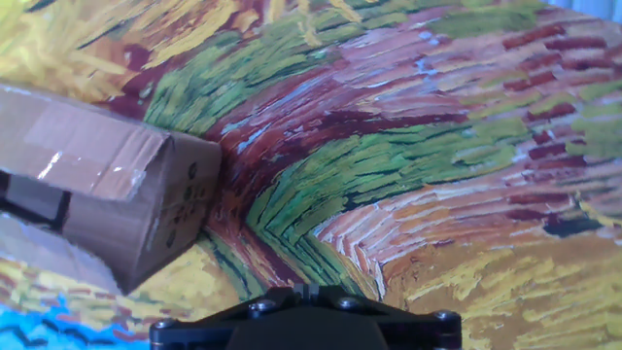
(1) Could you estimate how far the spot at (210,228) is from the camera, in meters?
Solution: Roughly 0.377 meters.
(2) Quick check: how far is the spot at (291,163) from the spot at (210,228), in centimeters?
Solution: Roughly 9.0 centimeters.
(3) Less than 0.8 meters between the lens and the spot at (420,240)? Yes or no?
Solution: Yes.
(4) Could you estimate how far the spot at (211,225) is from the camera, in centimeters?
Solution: Roughly 37.6 centimeters.
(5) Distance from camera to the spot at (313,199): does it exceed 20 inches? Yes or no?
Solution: No.
